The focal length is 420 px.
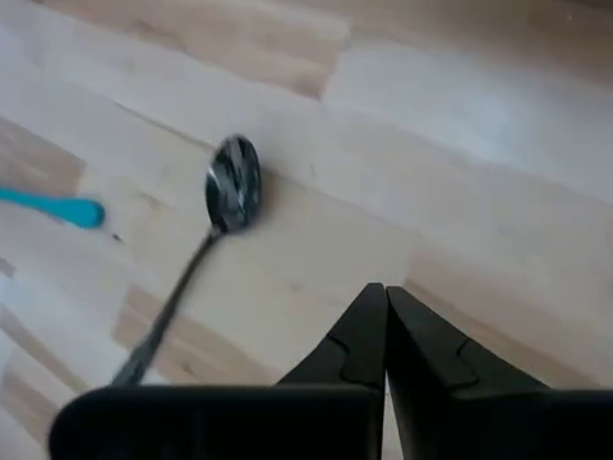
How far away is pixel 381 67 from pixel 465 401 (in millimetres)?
188

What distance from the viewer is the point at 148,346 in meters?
0.25

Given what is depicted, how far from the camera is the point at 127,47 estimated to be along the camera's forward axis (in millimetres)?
285

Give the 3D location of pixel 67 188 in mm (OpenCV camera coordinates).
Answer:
(-161, -28, 297)

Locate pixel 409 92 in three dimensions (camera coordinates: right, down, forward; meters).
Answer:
(0.050, -0.067, 0.199)

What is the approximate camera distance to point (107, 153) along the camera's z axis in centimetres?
28.4

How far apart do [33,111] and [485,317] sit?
334mm

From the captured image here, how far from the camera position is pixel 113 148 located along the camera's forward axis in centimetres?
28.2

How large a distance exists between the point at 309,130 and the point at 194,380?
151mm

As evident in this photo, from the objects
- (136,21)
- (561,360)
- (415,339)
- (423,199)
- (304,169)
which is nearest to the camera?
(415,339)

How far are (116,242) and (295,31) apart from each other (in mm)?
168

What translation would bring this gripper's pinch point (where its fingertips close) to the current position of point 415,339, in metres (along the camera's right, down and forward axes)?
(-0.002, 0.000, -0.036)

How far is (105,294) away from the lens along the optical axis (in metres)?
0.27

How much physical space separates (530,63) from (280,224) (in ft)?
0.47

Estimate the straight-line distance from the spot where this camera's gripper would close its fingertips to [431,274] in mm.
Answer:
87

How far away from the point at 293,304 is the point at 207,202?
71 mm

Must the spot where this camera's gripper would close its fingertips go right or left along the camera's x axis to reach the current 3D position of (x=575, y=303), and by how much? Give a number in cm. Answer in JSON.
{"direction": "right", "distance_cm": 8.9}

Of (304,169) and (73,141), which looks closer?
(304,169)

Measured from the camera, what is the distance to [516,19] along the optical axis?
180 millimetres

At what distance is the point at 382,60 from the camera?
20.6cm

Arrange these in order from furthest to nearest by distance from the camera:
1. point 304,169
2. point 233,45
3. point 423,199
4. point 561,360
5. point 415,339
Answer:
point 233,45
point 304,169
point 423,199
point 561,360
point 415,339

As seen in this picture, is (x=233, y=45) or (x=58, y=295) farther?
(x=58, y=295)

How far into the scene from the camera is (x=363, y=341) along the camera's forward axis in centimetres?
7.1

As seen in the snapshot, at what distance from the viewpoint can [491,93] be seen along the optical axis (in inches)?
7.16

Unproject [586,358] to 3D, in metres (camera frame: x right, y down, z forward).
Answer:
(0.113, 0.052, 0.156)

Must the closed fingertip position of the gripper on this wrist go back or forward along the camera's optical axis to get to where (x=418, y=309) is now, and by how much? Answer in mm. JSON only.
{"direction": "back", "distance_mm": 23}
